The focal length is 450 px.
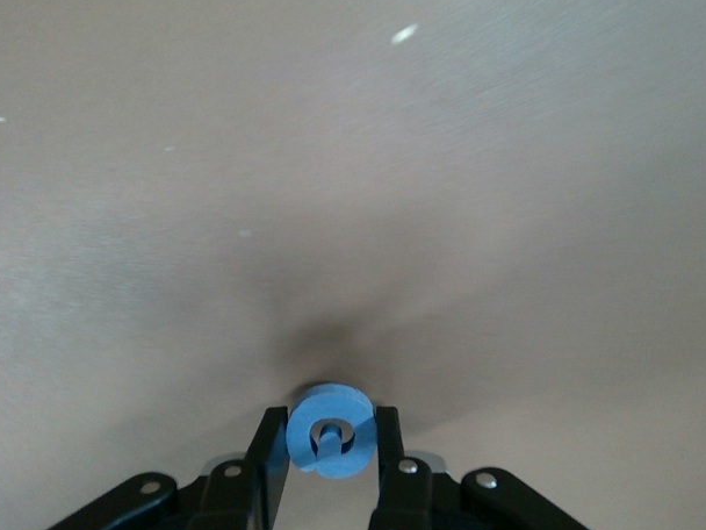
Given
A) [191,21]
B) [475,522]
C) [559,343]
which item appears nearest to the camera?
[475,522]

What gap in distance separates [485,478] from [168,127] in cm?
13.9

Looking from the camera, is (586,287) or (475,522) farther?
(586,287)

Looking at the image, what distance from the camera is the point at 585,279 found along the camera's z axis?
0.156 meters

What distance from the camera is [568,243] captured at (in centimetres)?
15.4

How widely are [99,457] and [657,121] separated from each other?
23.3 cm

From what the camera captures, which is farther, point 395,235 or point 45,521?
point 45,521

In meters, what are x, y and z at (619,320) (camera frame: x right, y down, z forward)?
(0.096, 0.020, 0.159)

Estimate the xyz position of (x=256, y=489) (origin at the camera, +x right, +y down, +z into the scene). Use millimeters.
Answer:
(-24, 56, 112)

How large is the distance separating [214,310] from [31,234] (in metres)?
0.067

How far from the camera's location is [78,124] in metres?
0.147

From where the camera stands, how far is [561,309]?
0.158 m

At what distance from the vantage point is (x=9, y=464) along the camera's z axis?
0.565ft

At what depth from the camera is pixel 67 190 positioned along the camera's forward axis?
0.496ft

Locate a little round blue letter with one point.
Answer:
(330, 432)

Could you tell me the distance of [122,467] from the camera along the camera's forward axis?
0.565 ft

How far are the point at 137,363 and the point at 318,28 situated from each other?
0.430ft

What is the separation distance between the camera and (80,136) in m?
0.148
